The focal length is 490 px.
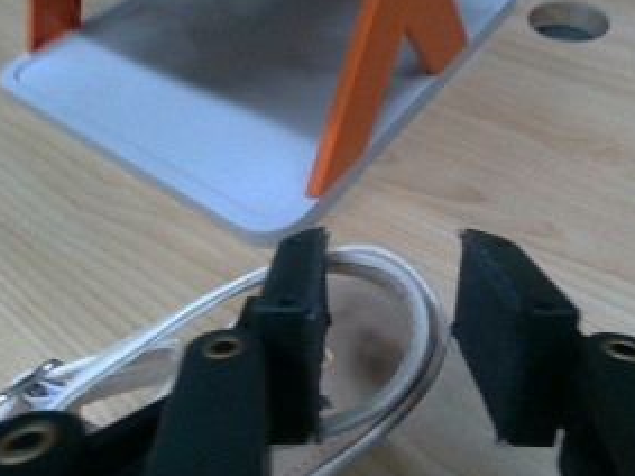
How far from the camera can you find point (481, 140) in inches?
9.86

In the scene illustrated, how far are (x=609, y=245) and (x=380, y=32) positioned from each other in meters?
0.13

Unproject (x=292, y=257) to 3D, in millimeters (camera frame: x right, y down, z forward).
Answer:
(-5, 4, 96)

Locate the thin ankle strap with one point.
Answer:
[140, 346]

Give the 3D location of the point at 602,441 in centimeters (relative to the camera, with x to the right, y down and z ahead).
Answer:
(3.6, 2.6, 5.9)

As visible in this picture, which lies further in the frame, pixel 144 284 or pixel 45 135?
pixel 45 135

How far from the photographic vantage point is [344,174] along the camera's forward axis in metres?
0.23

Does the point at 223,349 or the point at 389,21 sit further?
the point at 389,21

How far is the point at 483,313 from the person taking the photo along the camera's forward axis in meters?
0.09

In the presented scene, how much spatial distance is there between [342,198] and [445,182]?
51 millimetres

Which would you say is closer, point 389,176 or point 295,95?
point 389,176

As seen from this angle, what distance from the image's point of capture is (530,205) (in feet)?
0.73

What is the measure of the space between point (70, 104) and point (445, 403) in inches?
10.43

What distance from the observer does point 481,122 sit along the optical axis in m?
0.26

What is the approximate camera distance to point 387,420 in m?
0.10

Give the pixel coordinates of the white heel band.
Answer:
(409, 317)

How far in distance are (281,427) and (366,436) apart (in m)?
0.03

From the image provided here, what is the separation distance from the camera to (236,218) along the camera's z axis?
223 mm

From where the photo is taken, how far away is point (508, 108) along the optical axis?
0.26 m
